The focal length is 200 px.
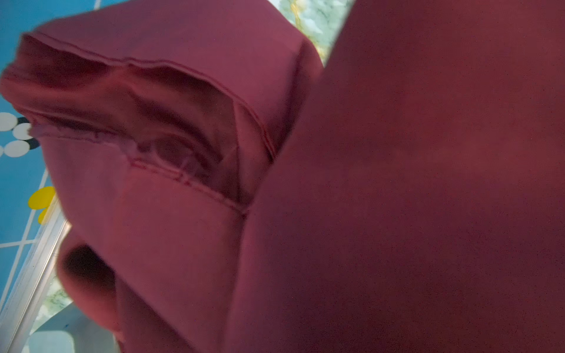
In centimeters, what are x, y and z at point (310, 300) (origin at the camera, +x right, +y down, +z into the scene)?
(0.6, 3.7, 5.8)

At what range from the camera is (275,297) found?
62 mm

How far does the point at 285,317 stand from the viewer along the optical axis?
6.0 centimetres

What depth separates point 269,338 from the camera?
0.06 metres

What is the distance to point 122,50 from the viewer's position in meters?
0.07

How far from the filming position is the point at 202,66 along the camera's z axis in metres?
0.06

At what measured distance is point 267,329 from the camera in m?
0.06

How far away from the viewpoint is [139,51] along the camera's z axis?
2.51 inches

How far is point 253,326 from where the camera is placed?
62 millimetres

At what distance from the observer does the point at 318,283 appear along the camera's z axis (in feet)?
0.19
